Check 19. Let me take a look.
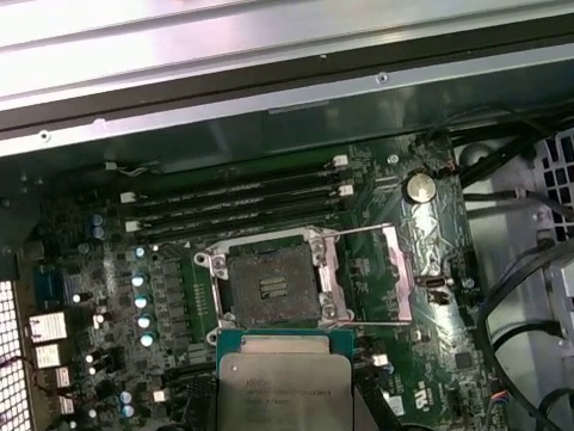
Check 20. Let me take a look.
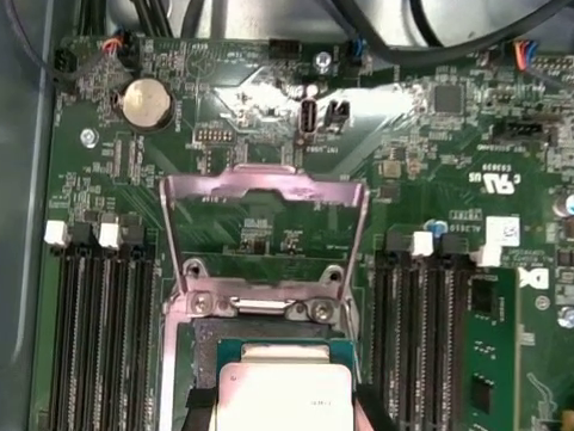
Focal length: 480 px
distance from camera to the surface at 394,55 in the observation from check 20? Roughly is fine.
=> The depth is 0.18 metres.
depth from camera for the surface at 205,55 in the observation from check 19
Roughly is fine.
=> Maybe 0.35 metres.
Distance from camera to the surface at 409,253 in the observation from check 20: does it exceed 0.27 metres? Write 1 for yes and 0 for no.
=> 0
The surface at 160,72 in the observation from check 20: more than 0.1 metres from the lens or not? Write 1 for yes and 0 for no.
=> 1
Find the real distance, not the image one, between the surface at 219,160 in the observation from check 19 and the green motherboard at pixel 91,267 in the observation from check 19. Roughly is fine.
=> 0.12 metres or so.
